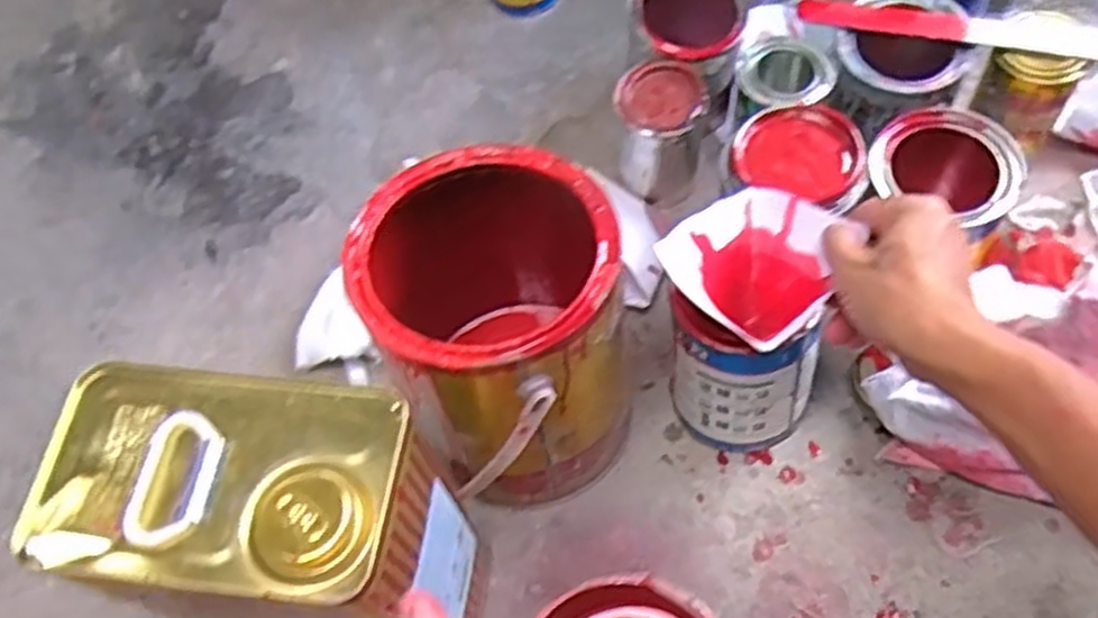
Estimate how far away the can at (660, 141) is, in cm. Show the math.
Endpoints: (662, 59), (662, 203)
Real size: about 12.3 cm
Size in the image = 203 - 59 = 144 px
Focal length: about 870 px
Distance = focal length * real size / size in the image = 870 * 12.3 / 144 = 74.3 cm
